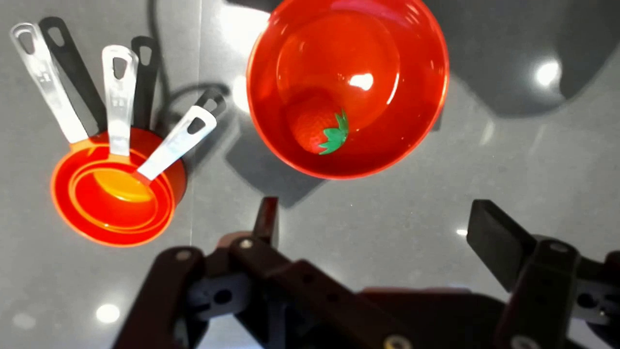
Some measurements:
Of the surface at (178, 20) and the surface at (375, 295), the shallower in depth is the surface at (375, 295).
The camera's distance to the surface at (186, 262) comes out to 0.102 meters.
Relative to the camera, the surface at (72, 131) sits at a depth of 0.249 meters.
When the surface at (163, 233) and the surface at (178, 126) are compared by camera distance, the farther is the surface at (163, 233).
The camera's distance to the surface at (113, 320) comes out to 0.381 meters.
